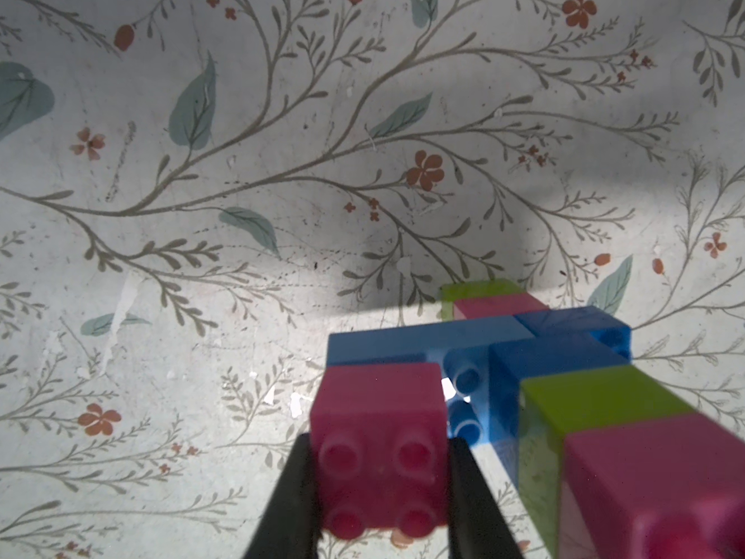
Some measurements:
Operator: Am I right that the pink lego brick @ (378, 412) is wider than 2 inches? Yes or no?
Robot: No.
Operator: Find the distance between the pink lego brick @ (378, 412) and the camera. No need to be exact.
Robot: 3 inches.
